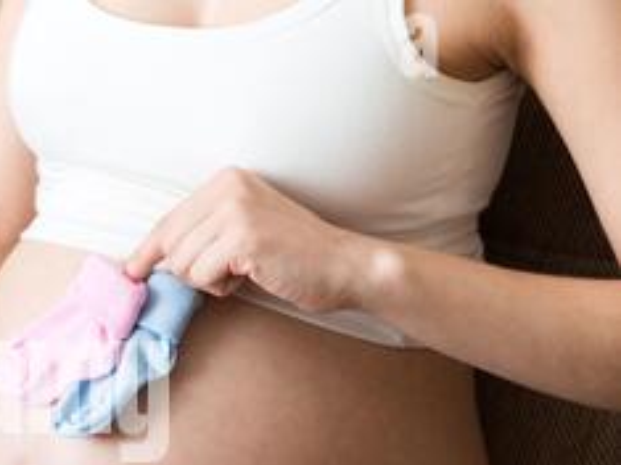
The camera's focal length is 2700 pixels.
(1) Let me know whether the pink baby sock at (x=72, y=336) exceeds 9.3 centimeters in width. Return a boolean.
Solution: False
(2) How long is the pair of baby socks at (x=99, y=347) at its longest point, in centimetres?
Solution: Around 12 centimeters
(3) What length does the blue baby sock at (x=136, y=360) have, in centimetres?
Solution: Around 11 centimeters
